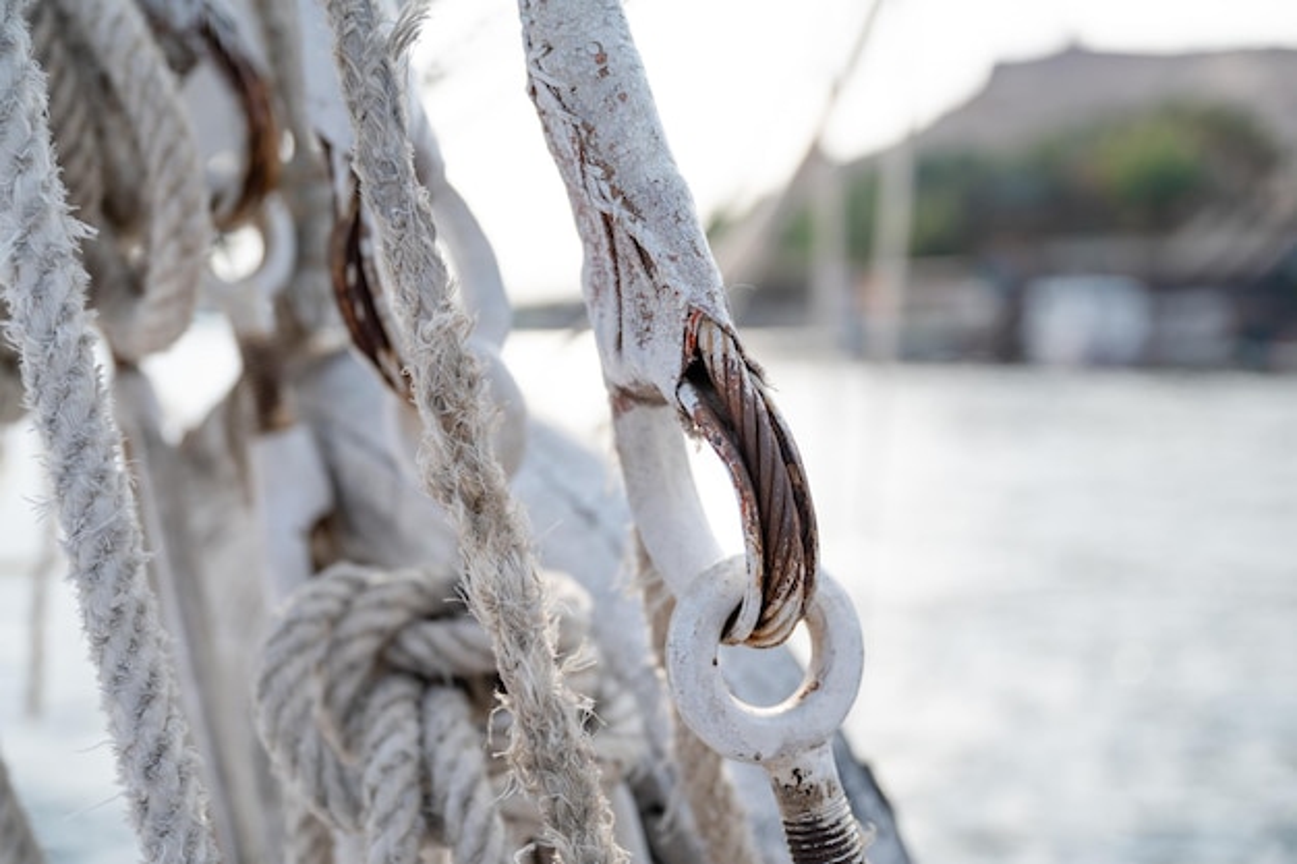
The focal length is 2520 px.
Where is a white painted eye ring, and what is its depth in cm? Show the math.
Pixel: (740, 715)
Edges: (668, 643), (854, 697)
Size in pixels = √((854 - 668)² + (697 - 643)²) = 194 px
Real size ≈ 6.0 cm
Depth = focal length × real size / size in pixels = 2520 × 6.0 / 194 = 77.9 cm
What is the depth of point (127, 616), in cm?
78.9
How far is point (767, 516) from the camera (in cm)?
74.5
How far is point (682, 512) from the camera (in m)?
0.833
